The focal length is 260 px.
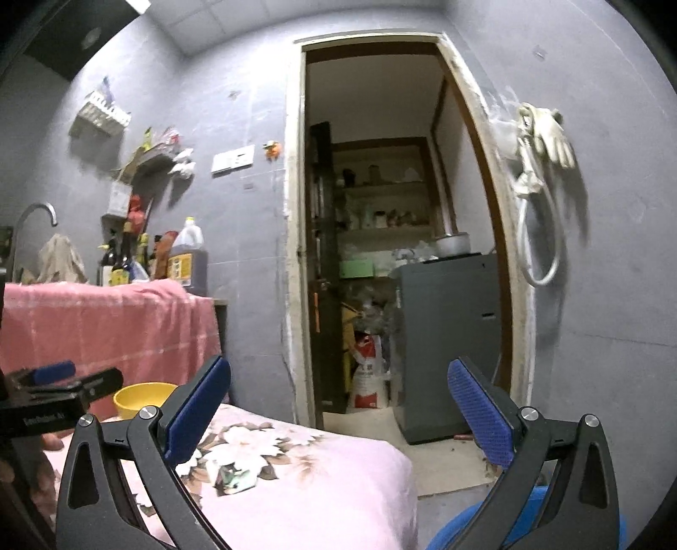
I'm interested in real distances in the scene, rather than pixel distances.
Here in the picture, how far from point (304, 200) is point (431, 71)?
4.278 ft

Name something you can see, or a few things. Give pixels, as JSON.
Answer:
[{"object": "blue trash basin", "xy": [459, 524]}, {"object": "grey wall", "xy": [614, 254]}]

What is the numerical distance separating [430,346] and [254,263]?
30.16 inches

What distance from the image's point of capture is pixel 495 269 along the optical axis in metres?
1.020

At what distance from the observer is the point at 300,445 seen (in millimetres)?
293

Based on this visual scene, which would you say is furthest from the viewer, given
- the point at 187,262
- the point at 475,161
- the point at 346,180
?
the point at 346,180

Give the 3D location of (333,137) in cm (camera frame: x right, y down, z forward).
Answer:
(-2.2, -122.9, 197.3)

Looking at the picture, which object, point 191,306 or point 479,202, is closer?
point 191,306

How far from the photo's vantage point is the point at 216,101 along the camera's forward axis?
2.854ft

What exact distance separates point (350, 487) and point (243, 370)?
2.043ft

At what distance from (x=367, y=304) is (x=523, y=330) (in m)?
1.096

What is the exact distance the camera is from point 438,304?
102.7 centimetres

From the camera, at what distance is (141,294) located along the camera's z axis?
427 millimetres

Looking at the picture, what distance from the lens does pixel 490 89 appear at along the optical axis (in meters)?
0.676

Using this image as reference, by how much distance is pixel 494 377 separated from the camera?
0.946 meters

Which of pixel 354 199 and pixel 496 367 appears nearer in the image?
pixel 496 367

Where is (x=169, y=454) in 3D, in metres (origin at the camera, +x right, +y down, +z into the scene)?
(-0.049, 0.051, 0.053)

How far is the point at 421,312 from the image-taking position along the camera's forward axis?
1031 mm
